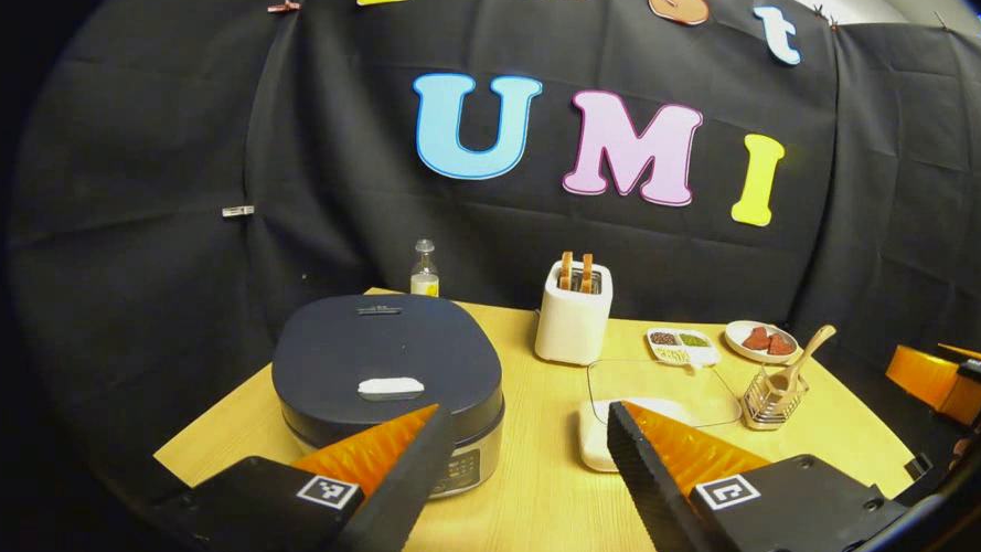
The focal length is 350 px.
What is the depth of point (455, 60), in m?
0.785
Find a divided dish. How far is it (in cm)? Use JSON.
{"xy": [682, 346], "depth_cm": 69.8}
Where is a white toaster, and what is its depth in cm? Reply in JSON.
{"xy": [575, 318], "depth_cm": 60.0}
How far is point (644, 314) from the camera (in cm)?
92.3
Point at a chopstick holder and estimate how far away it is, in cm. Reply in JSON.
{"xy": [775, 399], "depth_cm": 40.3}
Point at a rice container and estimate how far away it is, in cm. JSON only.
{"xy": [665, 390], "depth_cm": 54.7}
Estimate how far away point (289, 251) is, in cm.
84.5
